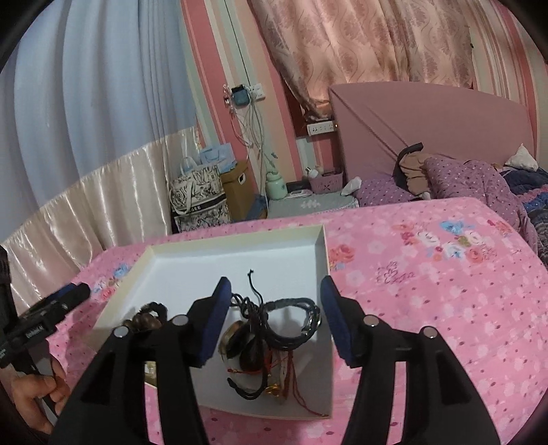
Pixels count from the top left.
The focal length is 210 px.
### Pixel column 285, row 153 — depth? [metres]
1.159 metres

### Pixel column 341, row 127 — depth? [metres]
0.941 metres

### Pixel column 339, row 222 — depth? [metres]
0.324 metres

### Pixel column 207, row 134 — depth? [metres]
1.144 metres

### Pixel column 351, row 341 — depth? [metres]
0.067 metres

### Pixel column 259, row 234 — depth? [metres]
0.313 metres

